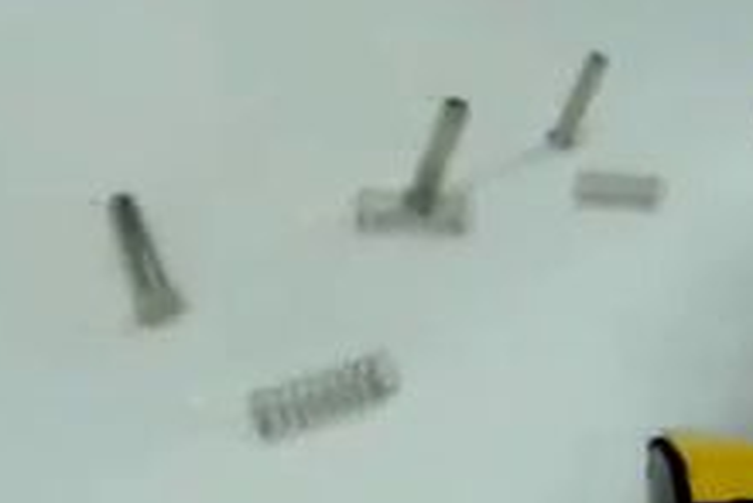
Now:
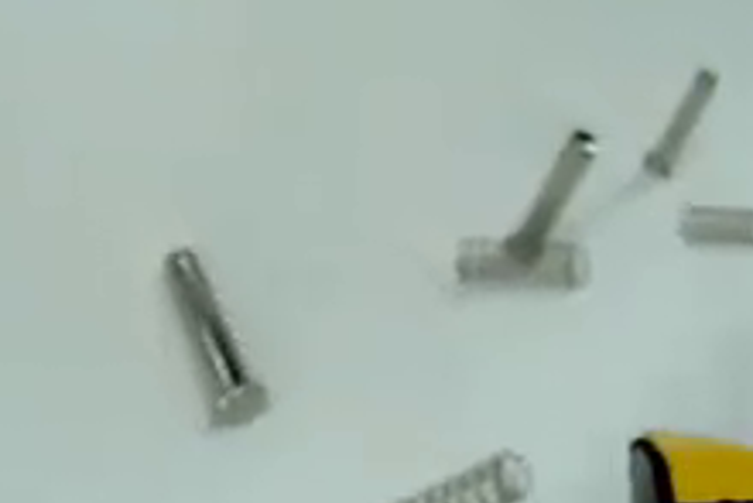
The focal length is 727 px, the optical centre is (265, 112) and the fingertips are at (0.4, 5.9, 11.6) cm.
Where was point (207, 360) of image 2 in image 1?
[140, 274]
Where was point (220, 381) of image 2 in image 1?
[149, 290]
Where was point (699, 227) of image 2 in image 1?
[590, 190]
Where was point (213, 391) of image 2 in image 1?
[142, 298]
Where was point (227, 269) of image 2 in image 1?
[162, 211]
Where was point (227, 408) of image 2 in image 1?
[152, 311]
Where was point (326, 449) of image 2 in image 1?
[230, 347]
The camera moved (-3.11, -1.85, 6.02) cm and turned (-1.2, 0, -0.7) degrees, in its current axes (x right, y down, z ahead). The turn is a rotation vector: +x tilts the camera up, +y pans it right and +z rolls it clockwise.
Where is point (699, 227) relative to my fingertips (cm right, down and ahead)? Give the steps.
In image 1: (590, 190)
Lens distortion: too large to triangulate
Depth ≈ 29.0 cm
Right of the camera ≈ 20.1 cm
Down from the camera ≈ 5.3 cm
Offset = (right, down, depth) − fingertips = (20.1, 5.3, 29.0) − (0.4, 5.9, 11.6) = (19.7, -0.6, 17.4) cm
If I closed now, would that point be between the fingertips? no
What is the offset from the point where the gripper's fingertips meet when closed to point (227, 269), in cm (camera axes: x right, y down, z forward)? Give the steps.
In image 1: (162, 211)
Lens distortion: small
With the camera's turn undone = (162, 211) rotated by (1.2, 0, 0.7) degrees = (161, 194)
Disparity in y = 194 − 269 = -75 px
Pixels from centre = 194 − 112 = 82 px
Depth = (focal length × move down − pixels from centre × move ahead) / disparity = (727 × (-1.85) − 82 × 6.02) / (-75) = (-1344.95 − 493.64) / (-75) = -1838.59 / (-75) = 24.5 cm
Right of the camera = (x − centre x) × depth / focal length = (227 − 265) × 24.5 / 727 = -1.3 cm
Down from the camera = (y − centre y) × depth / focal length = (269 − 112) × 24.5 / 727 = 5.3 cm
Offset = (right, down, depth) − fingertips = (-1.3, 5.3, 24.5) − (0.4, 5.9, 11.6) = (-1.7, -0.6, 12.9) cm
If I closed now, would that point be between the fingertips? no
